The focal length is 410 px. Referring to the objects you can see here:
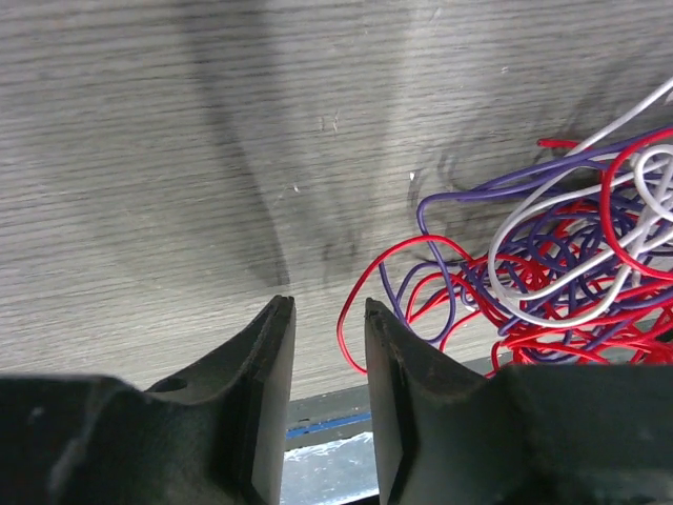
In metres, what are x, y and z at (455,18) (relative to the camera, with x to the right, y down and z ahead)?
(0.025, -0.051, 0.088)

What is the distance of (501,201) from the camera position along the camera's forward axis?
141mm

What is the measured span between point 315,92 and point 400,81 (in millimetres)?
20

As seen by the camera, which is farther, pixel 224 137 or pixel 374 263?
pixel 374 263

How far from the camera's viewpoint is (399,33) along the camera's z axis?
0.287ft

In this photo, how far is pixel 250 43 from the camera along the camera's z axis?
0.082 metres

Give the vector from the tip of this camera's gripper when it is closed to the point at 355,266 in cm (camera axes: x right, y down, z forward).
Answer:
(1.0, -1.4, 0.4)

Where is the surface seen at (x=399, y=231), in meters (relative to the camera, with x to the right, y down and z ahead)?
(0.021, -0.008, 0.143)

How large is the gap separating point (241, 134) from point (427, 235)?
0.070 metres

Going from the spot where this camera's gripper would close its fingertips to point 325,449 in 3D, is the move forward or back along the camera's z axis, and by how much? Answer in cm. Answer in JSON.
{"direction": "forward", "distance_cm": 20.6}

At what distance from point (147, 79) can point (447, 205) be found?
0.095 m

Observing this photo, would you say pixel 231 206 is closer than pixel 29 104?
No

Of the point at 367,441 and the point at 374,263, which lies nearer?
the point at 374,263

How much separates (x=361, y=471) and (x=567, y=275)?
45.0 cm

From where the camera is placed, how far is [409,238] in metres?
0.147

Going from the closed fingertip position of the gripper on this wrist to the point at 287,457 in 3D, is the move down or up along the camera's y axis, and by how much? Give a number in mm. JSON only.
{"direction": "down", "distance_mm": 151}

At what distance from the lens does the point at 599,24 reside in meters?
0.097

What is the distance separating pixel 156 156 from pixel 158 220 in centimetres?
2.2

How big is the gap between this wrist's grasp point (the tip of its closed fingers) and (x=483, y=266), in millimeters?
58

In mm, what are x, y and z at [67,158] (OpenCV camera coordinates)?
(-61, -22, 92)

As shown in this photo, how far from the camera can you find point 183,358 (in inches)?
7.00

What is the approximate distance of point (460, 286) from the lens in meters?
0.173

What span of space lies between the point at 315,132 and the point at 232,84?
0.023 metres

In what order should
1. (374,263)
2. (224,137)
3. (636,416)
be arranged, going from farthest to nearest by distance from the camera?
(374,263), (224,137), (636,416)

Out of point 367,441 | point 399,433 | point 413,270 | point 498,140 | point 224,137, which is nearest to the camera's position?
point 399,433

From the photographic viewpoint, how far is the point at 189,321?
0.512 ft

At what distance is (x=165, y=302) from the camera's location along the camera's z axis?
5.65 inches
